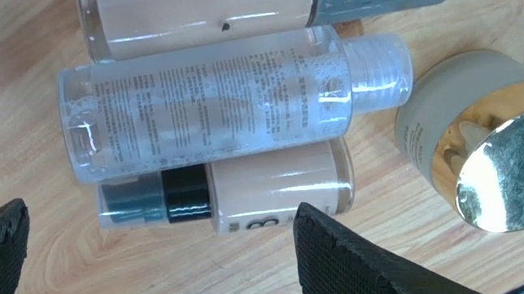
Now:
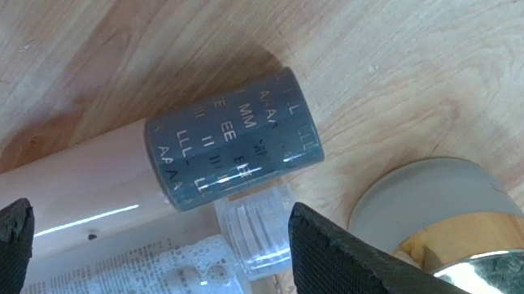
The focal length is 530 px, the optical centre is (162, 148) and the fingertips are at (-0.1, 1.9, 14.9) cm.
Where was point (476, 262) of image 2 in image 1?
out of view
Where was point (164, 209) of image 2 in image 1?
[299, 17]
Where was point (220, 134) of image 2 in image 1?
out of view
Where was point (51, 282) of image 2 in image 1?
[160, 75]
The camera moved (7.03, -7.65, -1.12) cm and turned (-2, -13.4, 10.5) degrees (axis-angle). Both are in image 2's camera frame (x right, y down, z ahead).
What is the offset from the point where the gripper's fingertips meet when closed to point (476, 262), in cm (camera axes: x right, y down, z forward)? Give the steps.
Same point in image 1: out of view, so can't triangulate
Depth by eye ≈ 14.8 cm
Right of the camera = (x - centre x) · depth / focal length = (476 - 162) · 14.8 / 530 = 8.8 cm
Down from the camera = (y - centre y) · depth / focal length = (262 - 148) · 14.8 / 530 = 3.2 cm
Offset = (right, down, depth) - fingertips = (8.8, 3.2, 14.8) - (-0.1, 1.9, 14.9) = (8.9, 1.3, -0.1) cm
Would closing now pinch that exact spot? no
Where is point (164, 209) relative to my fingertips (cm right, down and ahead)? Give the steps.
Same point in image 1: (299, 17)
Lens distortion: small
Without the rotation = (299, 17) rotated by (2, 13.4, -10.5) degrees = (412, -53)
Disparity in y = -53 - 209 = -262 px
Pixels from centre = -53 - 148 = -201 px
Depth = (focal length · move down - pixels from centre · move ahead) / disparity = (530 · (-7.65) - (-201) · (-1.12)) / (-262) = (-4054.5 - 225.12) / (-262) = -4279.62 / (-262) = 16.3 cm
Right of the camera = (x - centre x) · depth / focal length = (164 - 162) · 16.3 / 530 = 0.1 cm
Down from the camera = (y - centre y) · depth / focal length = (209 - 148) · 16.3 / 530 = 1.9 cm
Offset = (right, down, depth) - fingertips = (0.1, 1.9, 16.3) - (-0.1, 1.9, 14.9) = (0.2, 0.0, 1.4) cm
Would closing now pinch that exact spot? maybe
